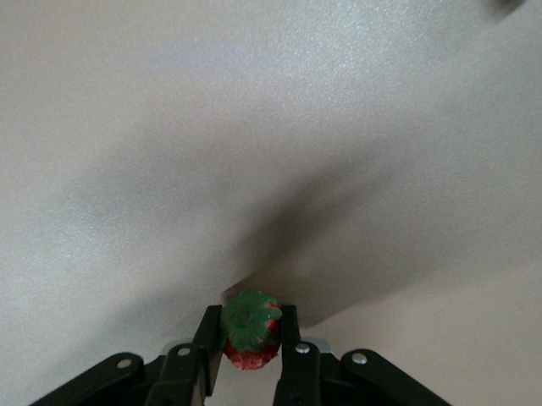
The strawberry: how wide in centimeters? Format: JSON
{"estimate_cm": 2.5}

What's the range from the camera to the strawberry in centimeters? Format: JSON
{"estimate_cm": 13.1}

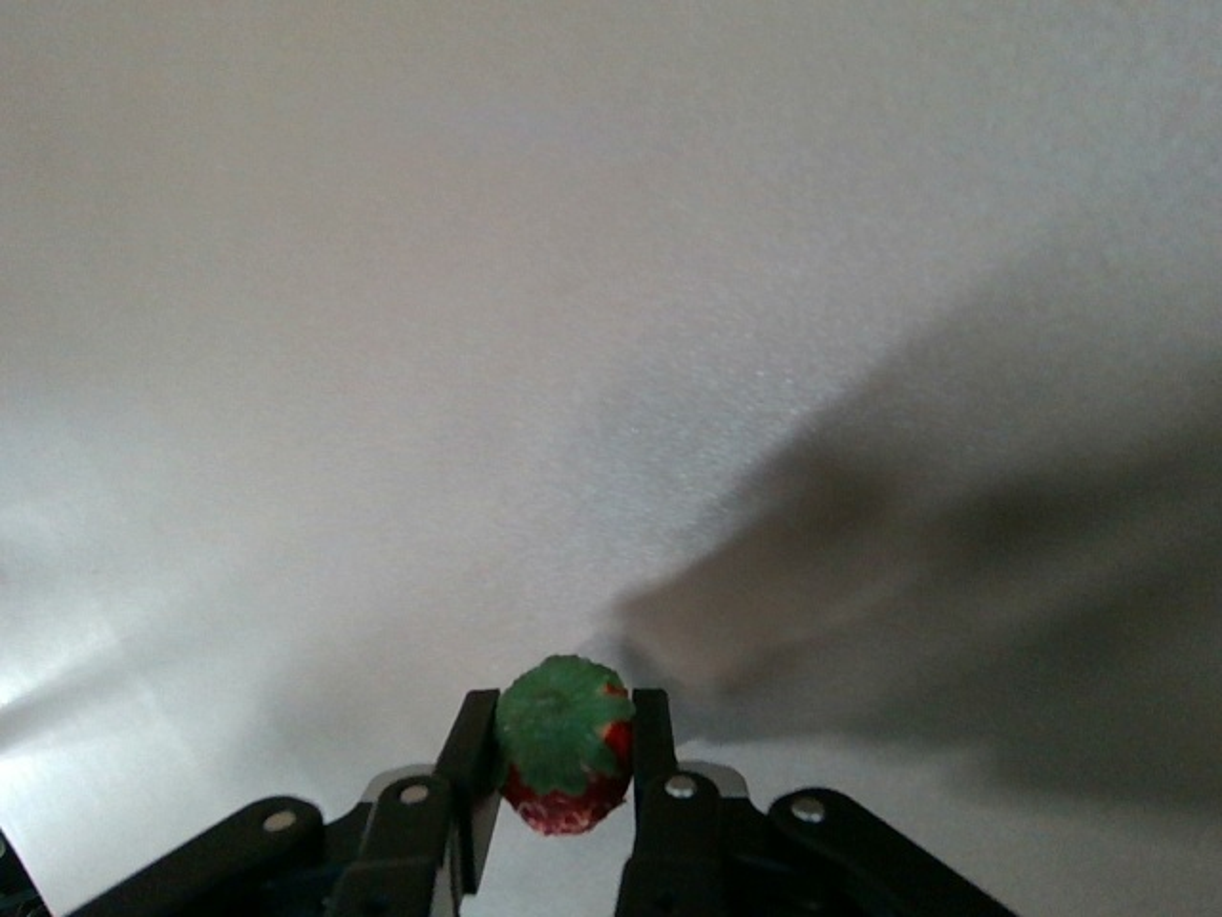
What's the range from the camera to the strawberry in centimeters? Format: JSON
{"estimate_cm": 13.0}

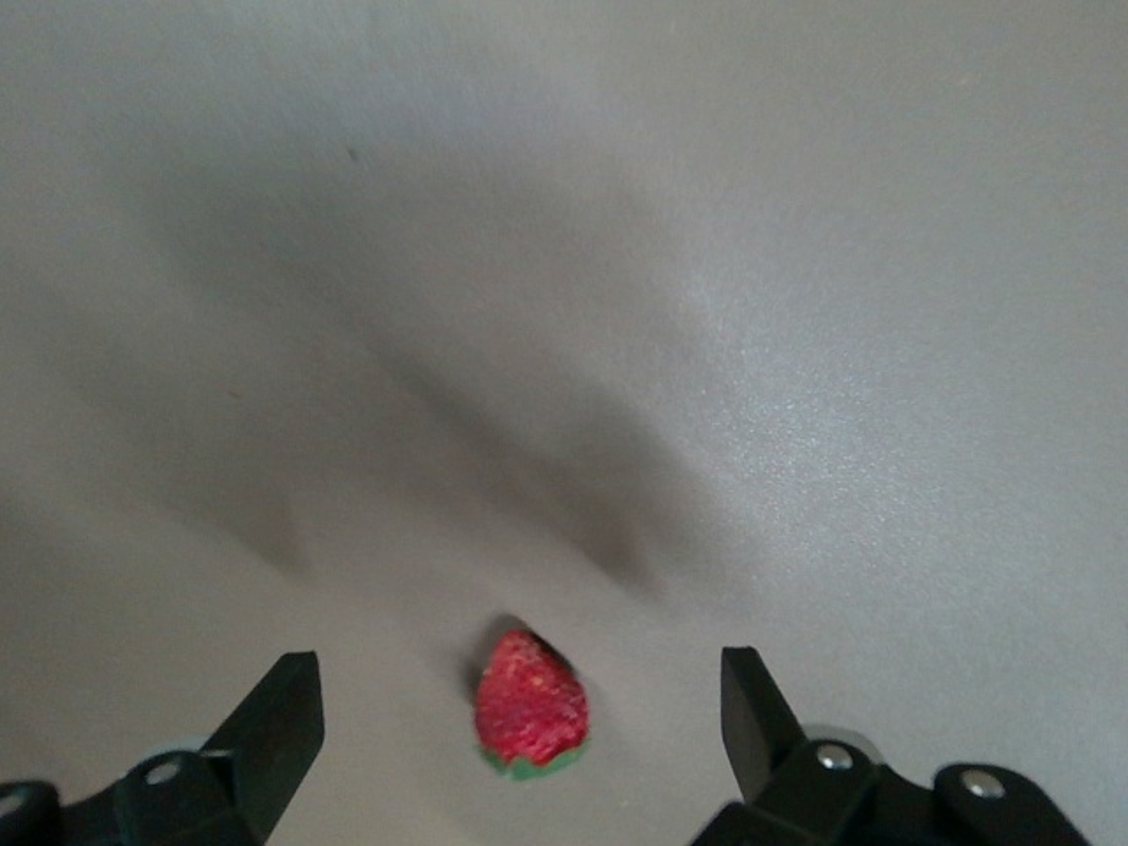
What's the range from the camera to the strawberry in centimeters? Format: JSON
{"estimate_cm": 17.8}

